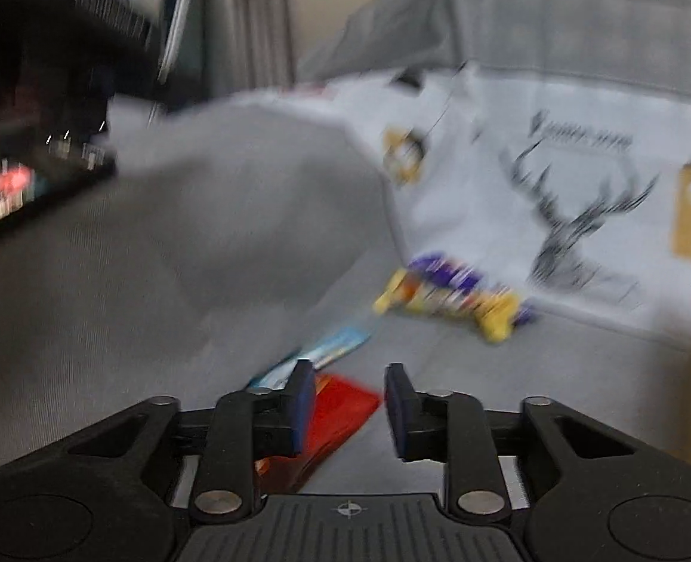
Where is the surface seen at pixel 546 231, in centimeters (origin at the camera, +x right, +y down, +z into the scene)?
(22.9, -5.6, 47.2)

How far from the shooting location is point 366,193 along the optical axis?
37.7 centimetres

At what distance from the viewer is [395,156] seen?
406mm

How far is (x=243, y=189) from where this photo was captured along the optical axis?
0.28m

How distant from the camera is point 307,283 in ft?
1.14

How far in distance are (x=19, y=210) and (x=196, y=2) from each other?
635mm

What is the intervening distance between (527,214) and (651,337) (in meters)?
0.21

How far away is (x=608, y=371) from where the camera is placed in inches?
12.15

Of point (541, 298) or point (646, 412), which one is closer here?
point (646, 412)

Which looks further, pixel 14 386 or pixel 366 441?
pixel 366 441

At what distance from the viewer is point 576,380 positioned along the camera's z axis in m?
0.31

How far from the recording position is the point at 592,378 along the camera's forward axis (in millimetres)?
306

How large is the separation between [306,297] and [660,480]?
31.2cm

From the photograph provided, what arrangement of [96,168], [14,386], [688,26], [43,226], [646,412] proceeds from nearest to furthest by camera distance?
[14,386] → [43,226] → [96,168] → [646,412] → [688,26]

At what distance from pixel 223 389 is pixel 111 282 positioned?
0.347 ft

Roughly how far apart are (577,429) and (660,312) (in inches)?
15.00

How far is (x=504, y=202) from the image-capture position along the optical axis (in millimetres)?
510

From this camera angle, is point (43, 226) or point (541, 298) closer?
point (43, 226)

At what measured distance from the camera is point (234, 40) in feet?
2.27

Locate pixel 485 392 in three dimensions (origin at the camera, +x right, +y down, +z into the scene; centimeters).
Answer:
(10.2, 8.2, 31.0)

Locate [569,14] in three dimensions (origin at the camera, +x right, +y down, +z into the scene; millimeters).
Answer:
(294, -348, 457)

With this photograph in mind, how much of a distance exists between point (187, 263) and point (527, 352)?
266mm

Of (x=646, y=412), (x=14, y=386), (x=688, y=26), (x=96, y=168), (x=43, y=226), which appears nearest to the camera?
(x=14, y=386)
